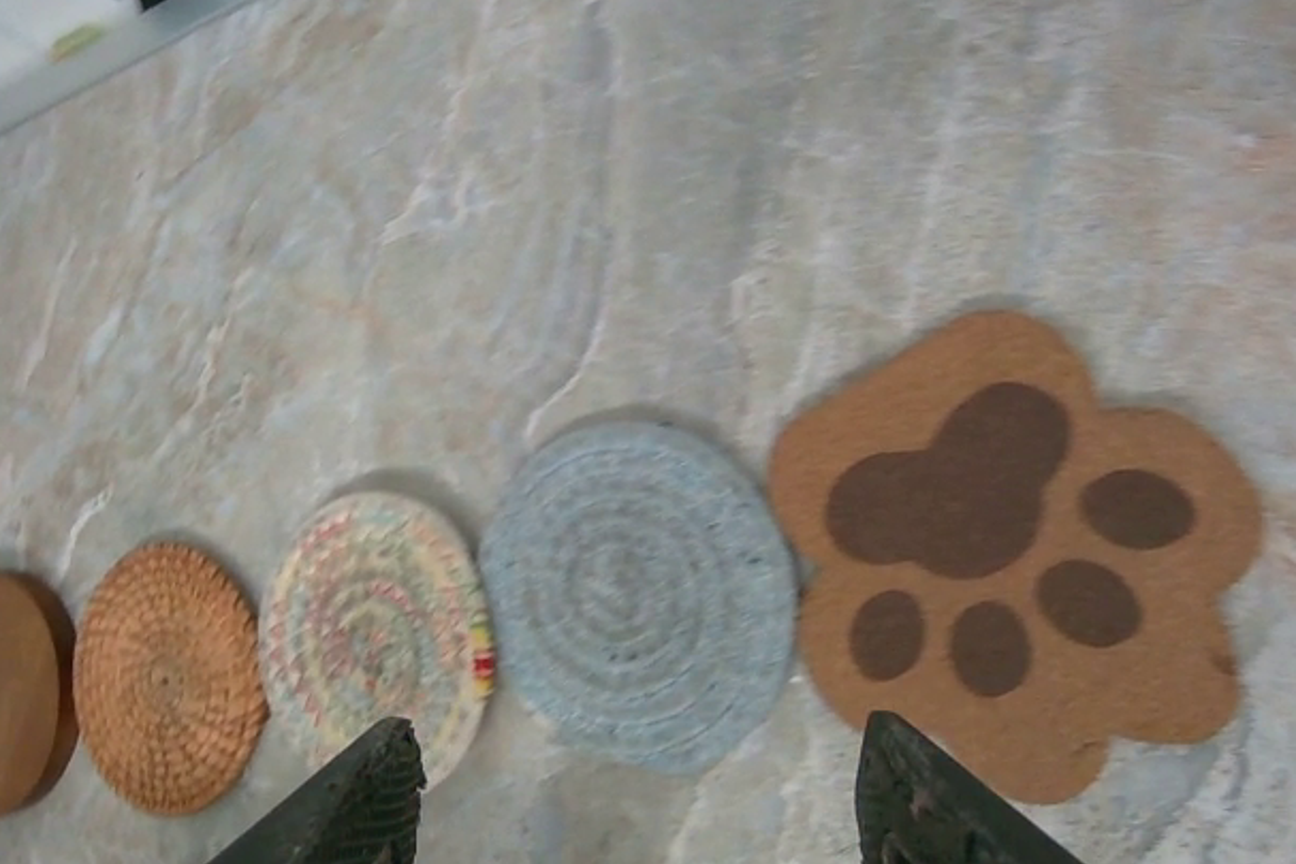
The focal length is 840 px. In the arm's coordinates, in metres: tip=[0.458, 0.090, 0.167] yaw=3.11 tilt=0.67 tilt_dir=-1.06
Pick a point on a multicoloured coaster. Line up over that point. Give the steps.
Multicoloured coaster: at (372, 613)
Where the gripper would land: (842, 635)
Offset right in the picture ≈ -0.161 m
Offset up in the picture ≈ 0.001 m
Picture right, in the arm's axes = (cos(yaw), sin(yaw)) = (cos(3.11), sin(3.11)) = (-1.000, 0.032)
Picture up, in the arm's axes = (-sin(yaw), cos(yaw)) = (-0.032, -1.000)
Move = offset right × picture right + offset up × picture up = -0.161 × (-1.000, 0.032) + 0.001 × (-0.032, -1.000) = (0.161, -0.006) m
Goal = tip + move = (0.458, 0.090) + (0.161, -0.006) = (0.619, 0.084) m
Distance to move = √(0.161² + (-0.006)²) = 0.161 m
Lined up before moving (within 0.02 m)? 0.161 ≥ 0.02, so no
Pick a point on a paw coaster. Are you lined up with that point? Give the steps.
Paw coaster: at (1028, 549)
Where the gripper would land: (842, 635)
Offset right in the picture ≈ 0.048 m
Offset up in the picture ≈ 0.024 m
Picture right, in the arm's axes = (cos(yaw), sin(yaw)) = (cos(3.11), sin(3.11)) = (-1.000, 0.032)
Picture up, in the arm's axes = (-sin(yaw), cos(yaw)) = (-0.032, -1.000)
Move = offset right × picture right + offset up × picture up = 0.048 × (-1.000, 0.032) + 0.024 × (-0.032, -1.000) = (-0.049, -0.022) m
Goal = tip + move = (0.458, 0.090) + (-0.049, -0.022) = (0.409, 0.068) m
Distance to move = √((-0.049)² + (-0.022)²) = 0.054 m
Lined up (within 0.02 m)? 0.054 ≥ 0.02, so no
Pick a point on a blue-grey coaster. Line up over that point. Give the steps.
Blue-grey coaster: at (635, 555)
Where the gripper would land: (842, 635)
Offset right in the picture ≈ -0.062 m
Offset up in the picture ≈ 0.021 m
Picture right, in the arm's axes = (cos(yaw), sin(yaw)) = (cos(3.11), sin(3.11)) = (-1.000, 0.032)
Picture up, in the arm's axes = (-sin(yaw), cos(yaw)) = (-0.032, -1.000)
Move = offset right × picture right + offset up × picture up = -0.062 × (-1.000, 0.032) + 0.021 × (-0.032, -1.000) = (0.061, -0.023) m
Goal = tip + move = (0.458, 0.090) + (0.061, -0.023) = (0.519, 0.067) m
Distance to move = √(0.061² + (-0.023)²) = 0.065 m
Lined up before moving (within 0.02 m)? 0.065 ≥ 0.02, so no
